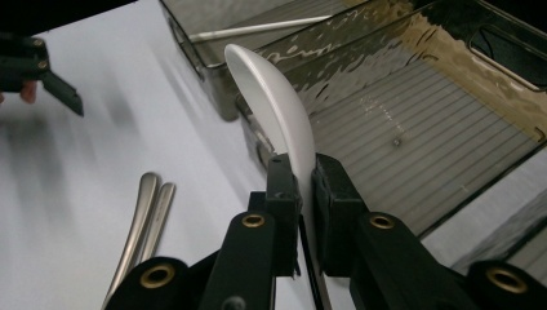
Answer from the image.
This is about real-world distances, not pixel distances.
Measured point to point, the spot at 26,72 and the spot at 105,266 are 6.9 inches apart.
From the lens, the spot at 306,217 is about 3.5 inches away.
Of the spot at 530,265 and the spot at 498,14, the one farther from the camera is the spot at 498,14.
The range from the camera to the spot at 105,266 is 9.0 inches.
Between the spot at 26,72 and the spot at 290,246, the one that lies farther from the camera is the spot at 26,72.
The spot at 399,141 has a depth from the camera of 10.9 inches.
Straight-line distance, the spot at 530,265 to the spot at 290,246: 9.5 inches.
